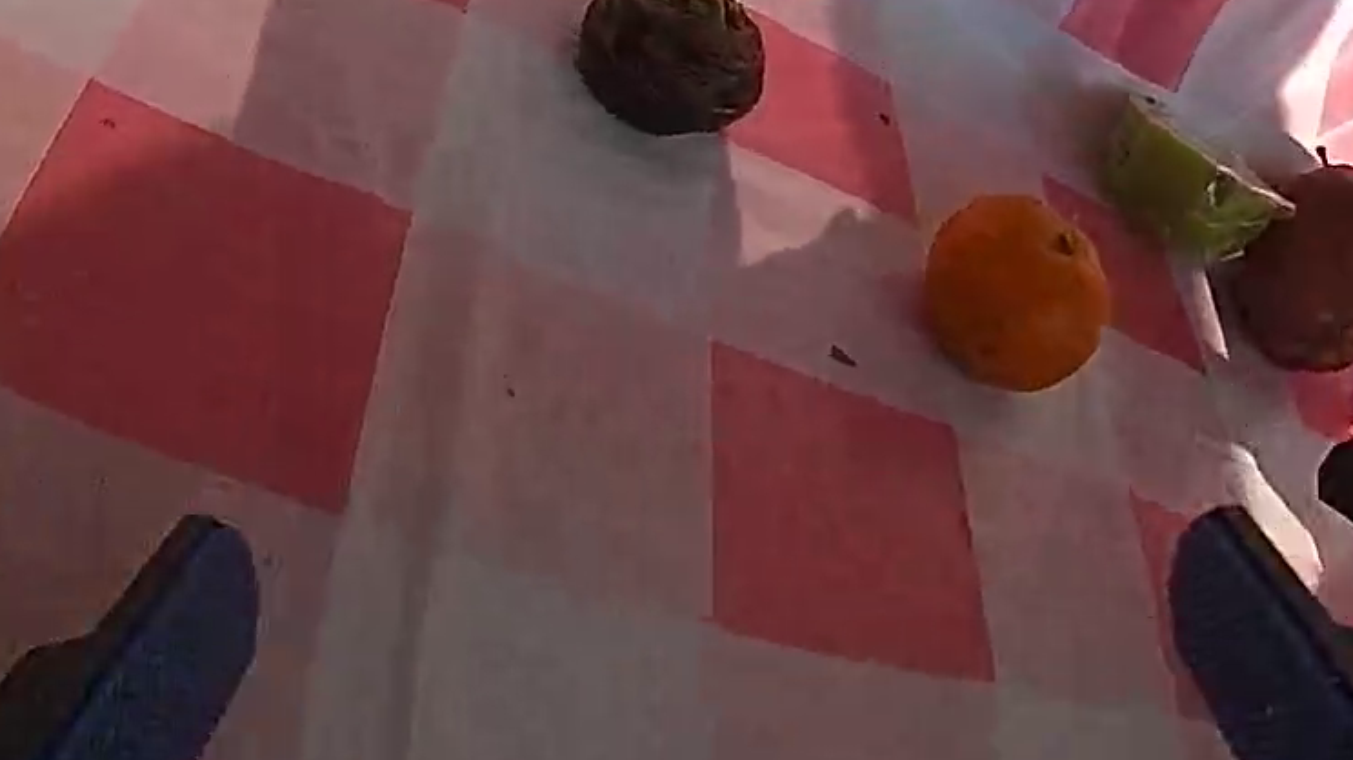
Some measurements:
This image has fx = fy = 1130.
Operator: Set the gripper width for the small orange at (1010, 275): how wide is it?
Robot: 3.9 cm
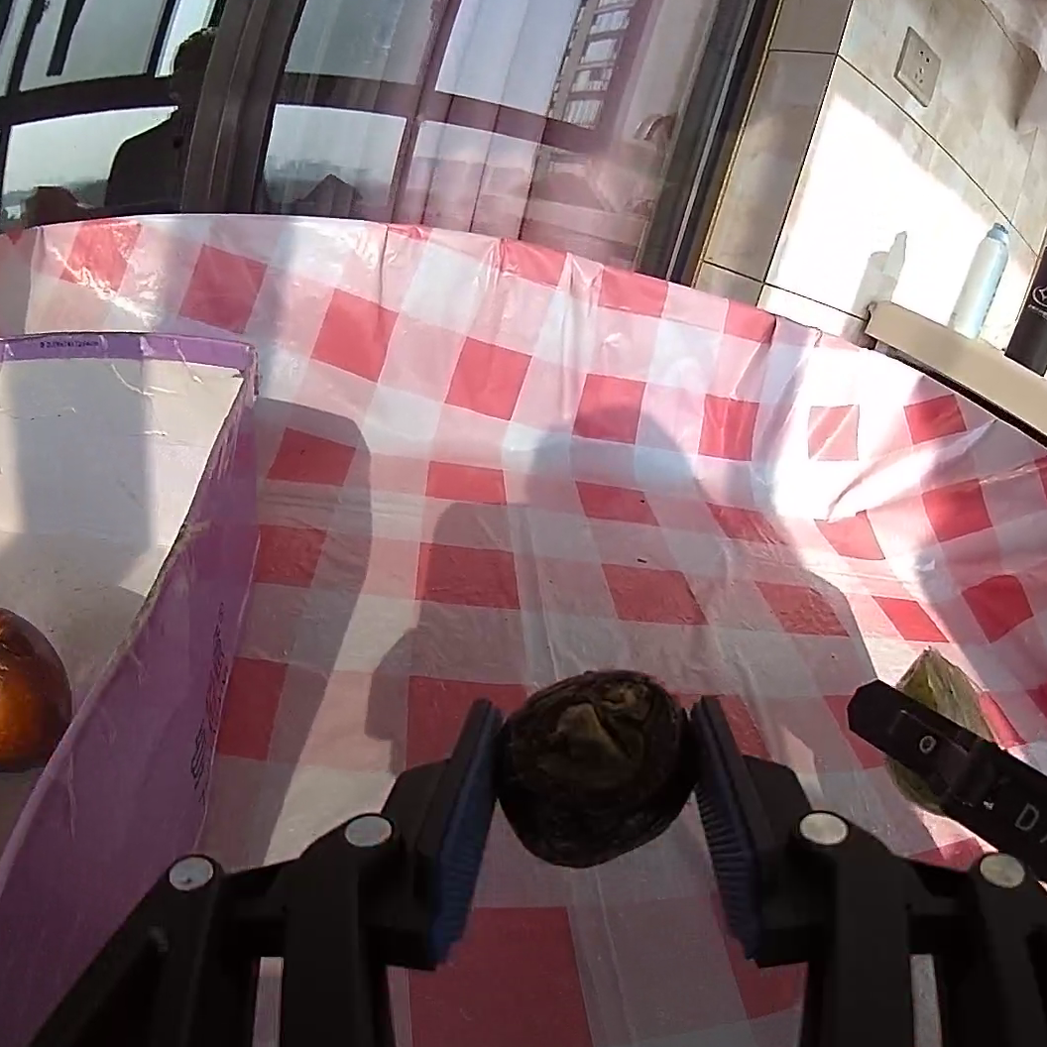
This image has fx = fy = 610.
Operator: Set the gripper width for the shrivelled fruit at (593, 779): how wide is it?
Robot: 3.6 cm
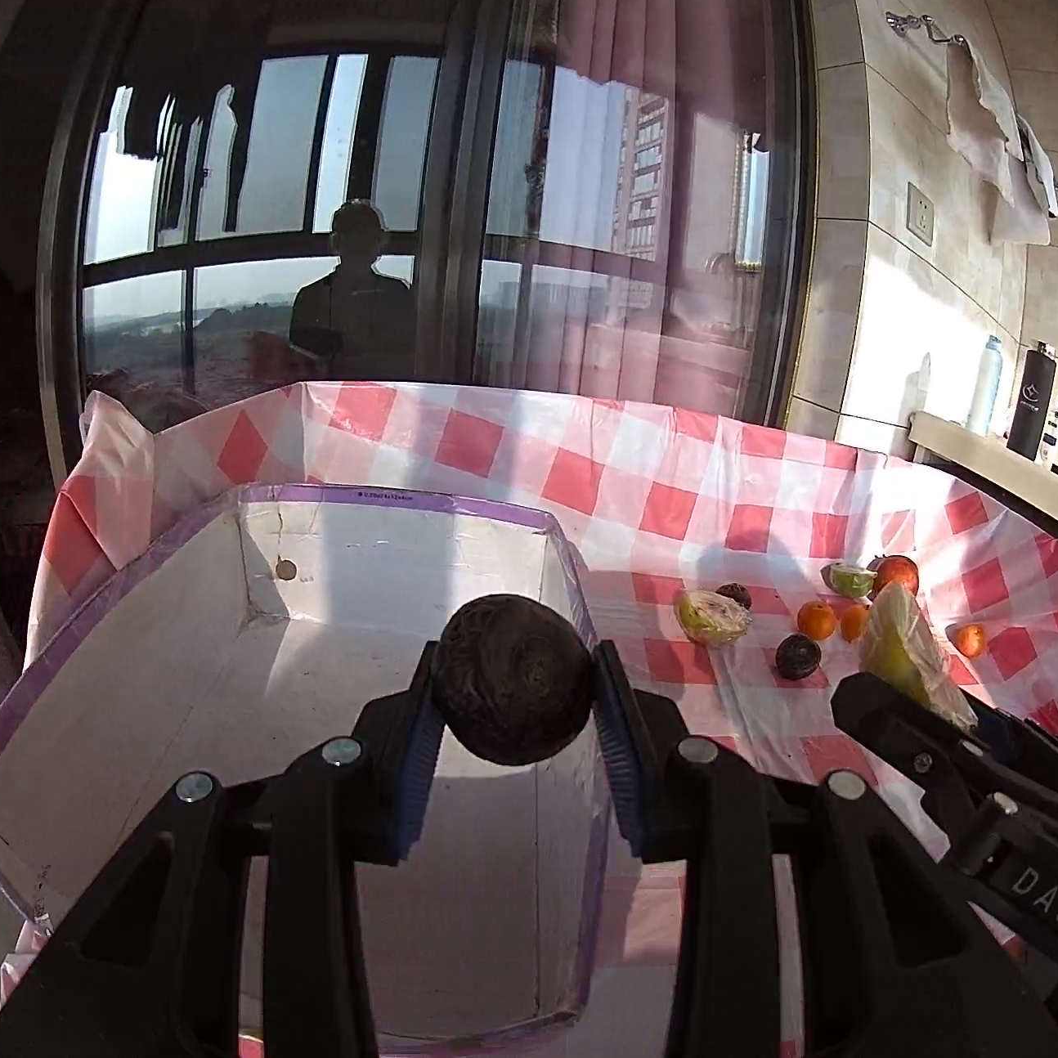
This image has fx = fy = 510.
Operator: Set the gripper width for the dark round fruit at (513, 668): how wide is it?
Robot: 3.4 cm
